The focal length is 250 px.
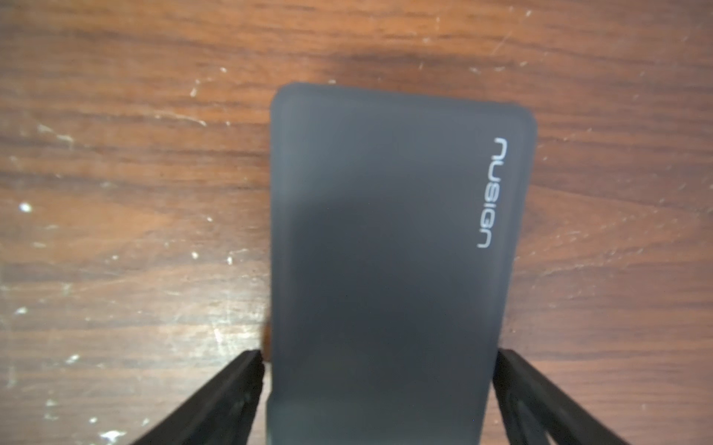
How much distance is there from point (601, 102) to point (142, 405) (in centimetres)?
20.3

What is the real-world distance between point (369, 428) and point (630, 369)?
4.80 inches

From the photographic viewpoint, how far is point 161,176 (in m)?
0.084

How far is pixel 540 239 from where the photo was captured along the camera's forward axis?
10.0 cm

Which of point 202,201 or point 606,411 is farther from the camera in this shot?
point 606,411

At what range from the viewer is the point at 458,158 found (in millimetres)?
69

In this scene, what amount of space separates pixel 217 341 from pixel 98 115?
0.266ft

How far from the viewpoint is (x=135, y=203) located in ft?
0.275

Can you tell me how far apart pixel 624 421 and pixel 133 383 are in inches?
8.27

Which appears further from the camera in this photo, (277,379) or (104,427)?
(104,427)

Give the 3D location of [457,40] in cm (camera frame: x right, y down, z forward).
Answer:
(3.1, -5.9, 8.6)

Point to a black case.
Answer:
(385, 231)

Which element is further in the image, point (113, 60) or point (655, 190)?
point (655, 190)

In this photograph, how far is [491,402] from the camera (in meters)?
0.111

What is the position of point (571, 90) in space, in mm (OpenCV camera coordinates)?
(74, -46, 91)

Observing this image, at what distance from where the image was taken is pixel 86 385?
92 mm

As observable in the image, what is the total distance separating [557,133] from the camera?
0.307ft

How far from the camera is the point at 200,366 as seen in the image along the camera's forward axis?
0.310 feet
